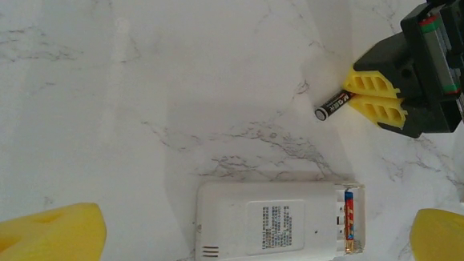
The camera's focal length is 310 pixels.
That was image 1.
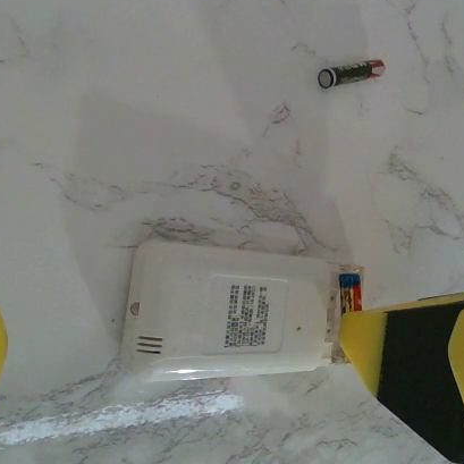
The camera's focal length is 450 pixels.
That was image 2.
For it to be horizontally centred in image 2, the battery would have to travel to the left.
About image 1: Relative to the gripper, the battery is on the right.
